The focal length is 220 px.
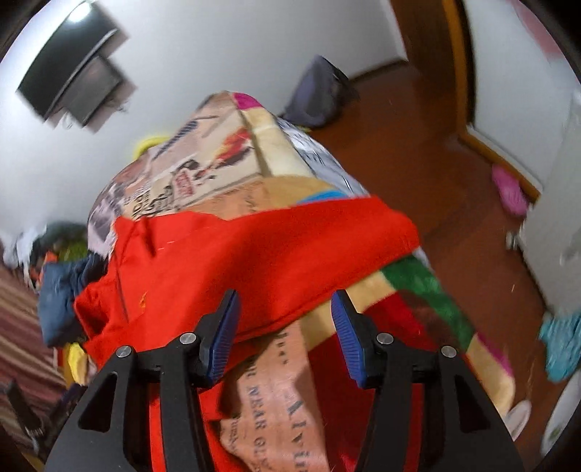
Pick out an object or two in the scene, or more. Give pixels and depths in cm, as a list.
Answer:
- bed (226, 174): 38.6 cm

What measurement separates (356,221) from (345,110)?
1342mm

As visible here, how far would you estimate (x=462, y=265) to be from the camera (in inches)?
21.71

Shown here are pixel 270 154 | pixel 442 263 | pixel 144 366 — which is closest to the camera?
pixel 144 366

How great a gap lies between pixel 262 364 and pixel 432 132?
1209 mm

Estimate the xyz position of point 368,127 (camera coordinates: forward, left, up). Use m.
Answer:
(1.055, -0.468, 0.623)

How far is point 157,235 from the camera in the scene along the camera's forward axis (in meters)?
0.27

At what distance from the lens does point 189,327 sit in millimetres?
143

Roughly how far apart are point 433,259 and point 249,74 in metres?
1.41

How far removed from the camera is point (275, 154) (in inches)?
18.08

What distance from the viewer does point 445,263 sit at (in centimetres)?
58.6

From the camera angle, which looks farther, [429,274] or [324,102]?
[324,102]

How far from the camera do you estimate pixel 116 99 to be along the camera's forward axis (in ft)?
2.83

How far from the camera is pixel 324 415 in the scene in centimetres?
11.2

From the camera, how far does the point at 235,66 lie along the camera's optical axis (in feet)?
3.44

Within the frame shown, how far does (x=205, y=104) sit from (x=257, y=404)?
78.4cm

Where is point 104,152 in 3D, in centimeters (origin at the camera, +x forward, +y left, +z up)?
(105.1, 119.7, 59.0)

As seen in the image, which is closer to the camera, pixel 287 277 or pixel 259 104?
pixel 287 277
